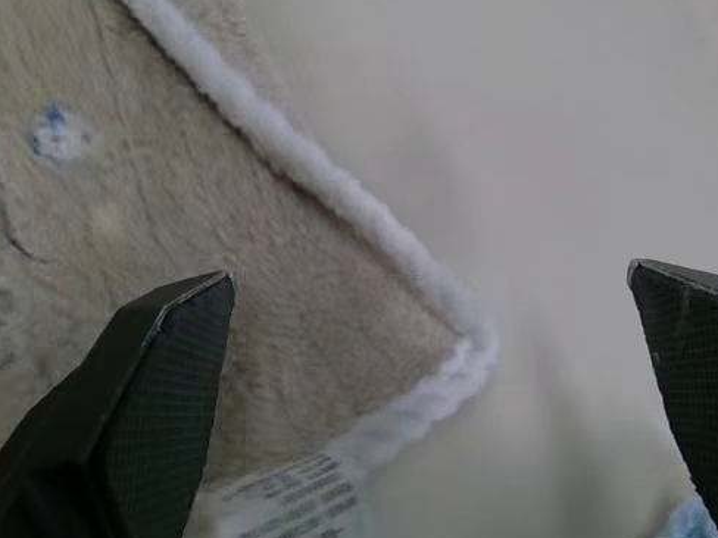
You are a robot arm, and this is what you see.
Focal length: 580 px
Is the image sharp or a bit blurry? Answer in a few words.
A bit blurry.
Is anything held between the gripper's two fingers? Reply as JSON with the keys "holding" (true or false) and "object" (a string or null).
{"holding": false, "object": null}
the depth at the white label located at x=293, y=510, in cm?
~11.2 cm
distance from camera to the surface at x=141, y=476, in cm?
~6.8 cm
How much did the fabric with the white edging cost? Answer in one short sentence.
The photo can't show what the fabric cost.
